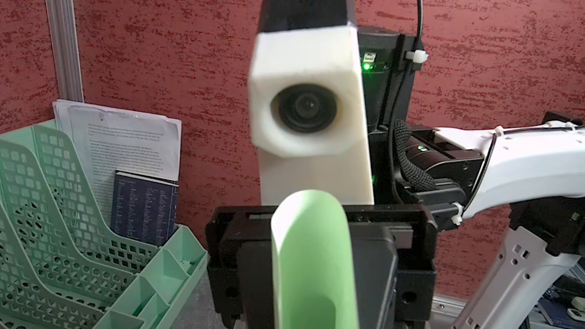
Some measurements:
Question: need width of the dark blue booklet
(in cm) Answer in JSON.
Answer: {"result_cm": 13.1}

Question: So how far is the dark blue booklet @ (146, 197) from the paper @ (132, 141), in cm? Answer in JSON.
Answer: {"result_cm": 10.8}

